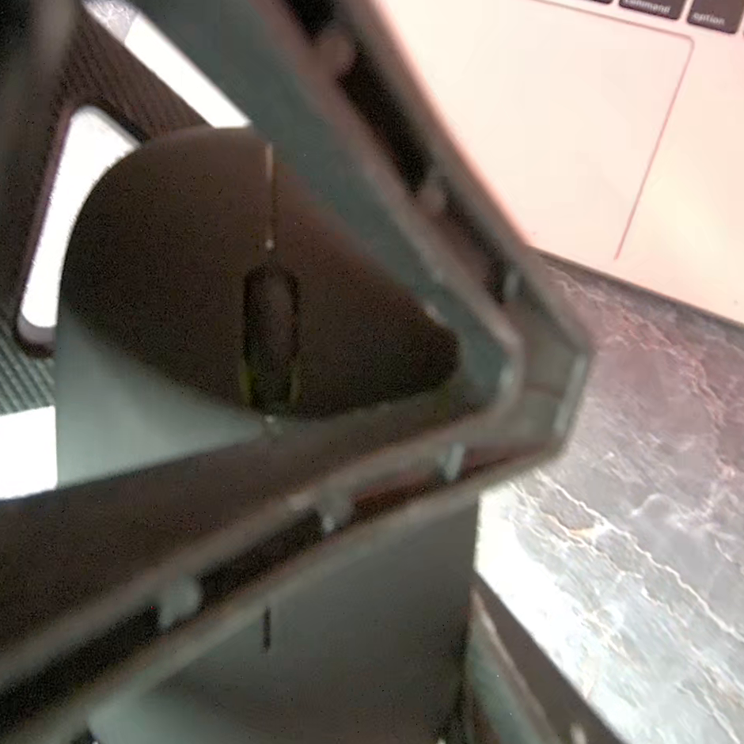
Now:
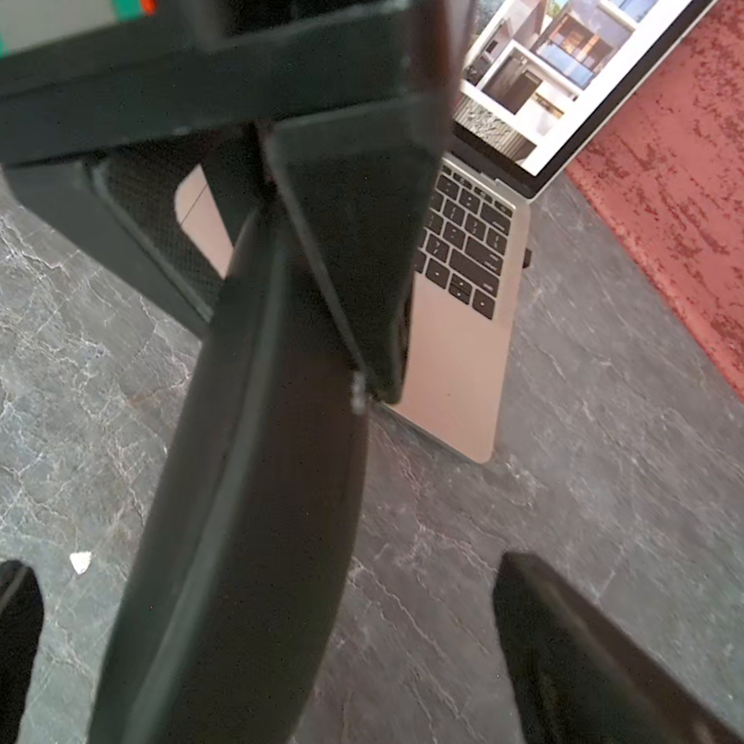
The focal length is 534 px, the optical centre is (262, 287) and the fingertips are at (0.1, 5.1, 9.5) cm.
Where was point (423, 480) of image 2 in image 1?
[733, 396]
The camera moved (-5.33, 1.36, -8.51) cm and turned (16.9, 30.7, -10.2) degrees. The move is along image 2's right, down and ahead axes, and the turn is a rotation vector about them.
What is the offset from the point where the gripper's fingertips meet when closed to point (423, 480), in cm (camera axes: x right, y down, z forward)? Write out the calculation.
In image 1: (733, 396)
Lens distortion: small, but non-square pixels can throw off triangulation
Estimated depth ≈ 30.2 cm
Right of the camera ≈ 9.1 cm
Down from the camera ≈ 10.2 cm
From the fingertips = (right, down, depth) - fingertips = (9.1, 10.2, 30.2) - (0.1, 5.1, 9.5) = (9.0, 5.1, 20.7) cm
If I closed now, would that point be between the fingertips? no
